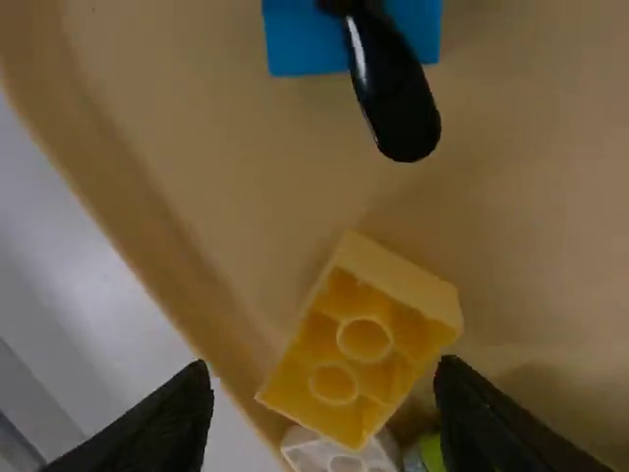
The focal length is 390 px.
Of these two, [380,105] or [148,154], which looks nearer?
[380,105]

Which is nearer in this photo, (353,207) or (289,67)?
(289,67)

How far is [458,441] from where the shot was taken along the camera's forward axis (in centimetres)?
8.2

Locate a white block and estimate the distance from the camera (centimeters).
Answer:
(334, 454), 11.9 centimeters

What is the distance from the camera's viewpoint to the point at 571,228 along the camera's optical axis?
0.096 m

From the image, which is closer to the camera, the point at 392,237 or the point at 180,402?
the point at 180,402

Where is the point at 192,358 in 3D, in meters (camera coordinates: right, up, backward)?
(-0.047, -0.043, -0.137)

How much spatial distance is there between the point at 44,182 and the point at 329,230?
0.093 meters

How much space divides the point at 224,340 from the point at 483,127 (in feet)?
0.321

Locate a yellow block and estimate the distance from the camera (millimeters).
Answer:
(364,339), 95 millimeters

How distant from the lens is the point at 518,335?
4.30 inches

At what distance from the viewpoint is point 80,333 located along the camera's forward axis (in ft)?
0.473

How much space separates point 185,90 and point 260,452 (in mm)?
131

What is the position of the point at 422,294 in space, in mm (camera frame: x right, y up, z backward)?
(23, -13, -91)

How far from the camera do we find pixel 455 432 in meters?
0.083

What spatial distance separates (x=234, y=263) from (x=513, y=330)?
85mm

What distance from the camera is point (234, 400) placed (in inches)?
4.79

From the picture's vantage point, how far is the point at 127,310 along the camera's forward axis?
0.135m

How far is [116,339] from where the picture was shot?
0.141m
